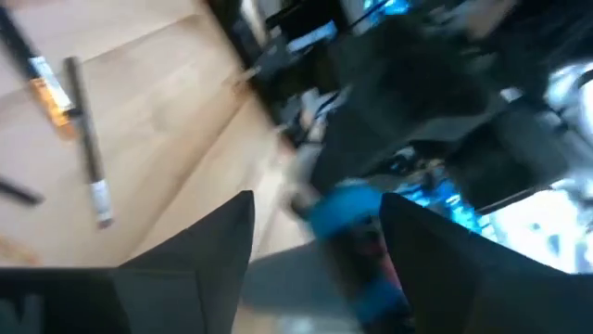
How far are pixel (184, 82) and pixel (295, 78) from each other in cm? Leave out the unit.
19.6
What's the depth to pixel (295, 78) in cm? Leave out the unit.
49.5
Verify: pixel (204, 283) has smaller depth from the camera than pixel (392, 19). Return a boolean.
true
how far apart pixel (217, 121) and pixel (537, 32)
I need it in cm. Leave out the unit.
33.9
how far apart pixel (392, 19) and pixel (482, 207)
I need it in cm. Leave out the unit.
12.0
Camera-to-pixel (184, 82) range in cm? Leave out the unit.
35.7
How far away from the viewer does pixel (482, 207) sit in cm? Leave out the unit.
17.6
